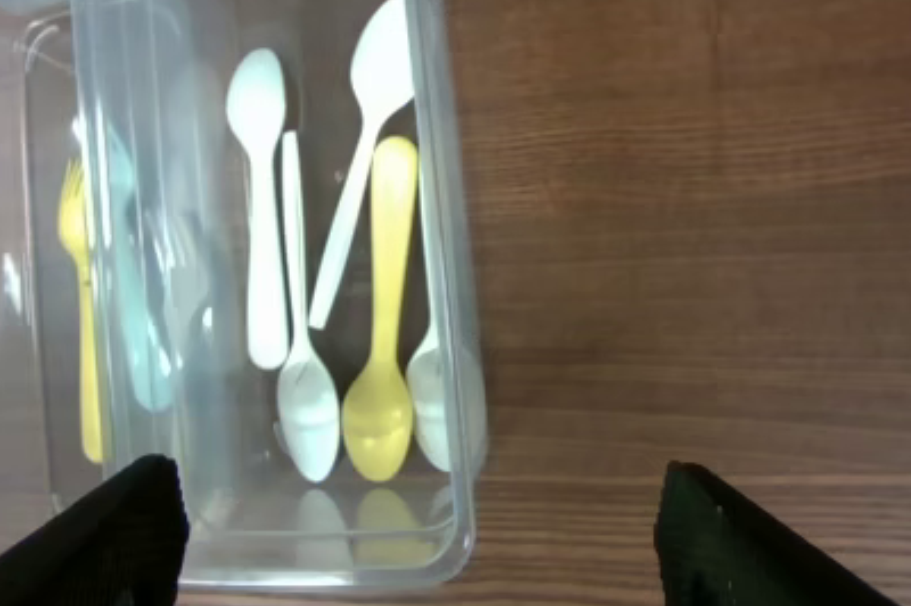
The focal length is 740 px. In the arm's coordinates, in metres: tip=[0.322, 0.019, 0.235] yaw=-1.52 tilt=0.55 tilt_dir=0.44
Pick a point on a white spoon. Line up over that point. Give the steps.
White spoon: pixel (256, 87)
Where the gripper would land: (544, 343)
Gap right in the image: about -0.143 m
Gap up in the image: about 0.124 m
Image right, in the arm's axes = (cos(yaw), sin(yaw)) = (cos(-1.52), sin(-1.52)) = (0.051, -0.999)
Image up, in the arm's axes = (-sin(yaw), cos(yaw)) = (0.999, 0.051)
Move = gap right * image right + gap up * image up = -0.143 * (0.051, -0.999) + 0.124 * (0.999, 0.051) = (0.117, 0.149) m
Target = tip + move = (0.322, 0.019) + (0.117, 0.149) = (0.439, 0.168) m
Distance to move = sqrt(0.117^2 + 0.149^2) = 0.189 m
Already lined up (within 0.02 m)? 0.189 >= 0.02, so no
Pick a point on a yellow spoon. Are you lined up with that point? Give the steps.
Yellow spoon: pixel (376, 418)
Where the gripper would land: (544, 343)
Gap right in the image: about -0.076 m
Gap up in the image: about -0.035 m
Image right, in the arm's axes = (cos(yaw), sin(yaw)) = (cos(-1.52), sin(-1.52)) = (0.051, -0.999)
Image up, in the arm's axes = (-sin(yaw), cos(yaw)) = (0.999, 0.051)
Move = gap right * image right + gap up * image up = -0.076 * (0.051, -0.999) + (-0.035) * (0.999, 0.051) = (-0.039, 0.074) m
Target = tip + move = (0.322, 0.019) + (-0.039, 0.074) = (0.283, 0.093) m
Distance to move = sqrt((-0.039)^2 + 0.074^2) = 0.084 m
Lined up (within 0.02 m)? 0.084 >= 0.02, so no
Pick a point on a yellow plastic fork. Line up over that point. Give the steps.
Yellow plastic fork: pixel (69, 228)
Where the gripper would land: (544, 343)
Gap right in the image: about -0.257 m
Gap up in the image: about 0.054 m
Image right, in the arm's axes = (cos(yaw), sin(yaw)) = (cos(-1.52), sin(-1.52)) = (0.051, -0.999)
Image up, in the arm's axes = (-sin(yaw), cos(yaw)) = (0.999, 0.051)
Move = gap right * image right + gap up * image up = -0.257 * (0.051, -0.999) + 0.054 * (0.999, 0.051) = (0.041, 0.259) m
Target = tip + move = (0.322, 0.019) + (0.041, 0.259) = (0.363, 0.278) m
Distance to move = sqrt(0.041^2 + 0.259^2) = 0.262 m
Already lined up (within 0.02 m)? 0.262 >= 0.02, so no
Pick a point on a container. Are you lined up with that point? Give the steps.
Container: pixel (53, 17)
Where the gripper would land: (544, 343)
Gap right in the image: about -0.268 m
Gap up in the image: about 0.172 m
Image right, in the arm's axes = (cos(yaw), sin(yaw)) = (cos(-1.52), sin(-1.52)) = (0.051, -0.999)
Image up, in the arm's axes = (-sin(yaw), cos(yaw)) = (0.999, 0.051)
Move = gap right * image right + gap up * image up = -0.268 * (0.051, -0.999) + 0.172 * (0.999, 0.051) = (0.158, 0.277) m
Target = tip + move = (0.322, 0.019) + (0.158, 0.277) = (0.480, 0.296) m
Distance to move = sqrt(0.158^2 + 0.277^2) = 0.319 m
Lined up (within 0.02 m)? 0.319 >= 0.02, so no
